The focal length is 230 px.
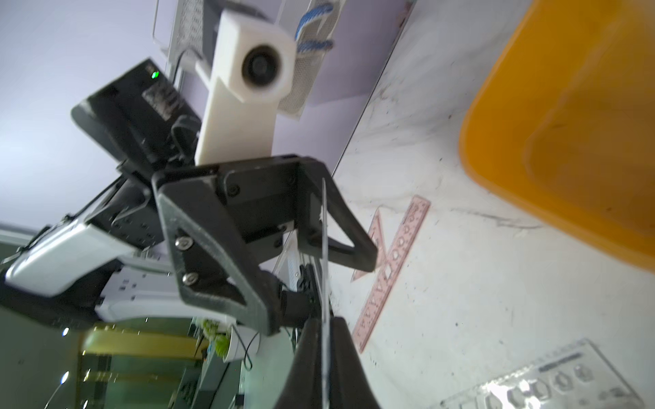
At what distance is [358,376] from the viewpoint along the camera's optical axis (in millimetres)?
64

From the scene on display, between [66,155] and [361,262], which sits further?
[66,155]

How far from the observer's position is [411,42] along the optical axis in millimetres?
425

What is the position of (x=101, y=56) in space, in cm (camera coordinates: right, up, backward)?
(-44.1, 26.7, -45.5)

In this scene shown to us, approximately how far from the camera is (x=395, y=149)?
375mm

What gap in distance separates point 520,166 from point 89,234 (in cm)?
44.7

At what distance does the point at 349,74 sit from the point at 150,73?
48.0 cm

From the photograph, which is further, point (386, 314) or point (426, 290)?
point (386, 314)

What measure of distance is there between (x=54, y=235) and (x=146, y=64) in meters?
0.270

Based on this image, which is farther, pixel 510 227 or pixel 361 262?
pixel 510 227

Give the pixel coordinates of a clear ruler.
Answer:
(323, 230)

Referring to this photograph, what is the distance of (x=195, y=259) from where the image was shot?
5.29 inches

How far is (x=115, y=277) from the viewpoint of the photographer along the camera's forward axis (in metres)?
0.356

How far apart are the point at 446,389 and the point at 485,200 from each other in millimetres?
164

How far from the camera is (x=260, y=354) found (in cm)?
66.6

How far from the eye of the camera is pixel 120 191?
233mm

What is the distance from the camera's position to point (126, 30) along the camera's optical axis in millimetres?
444

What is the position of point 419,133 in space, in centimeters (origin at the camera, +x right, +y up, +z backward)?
(13.9, 9.1, -33.4)
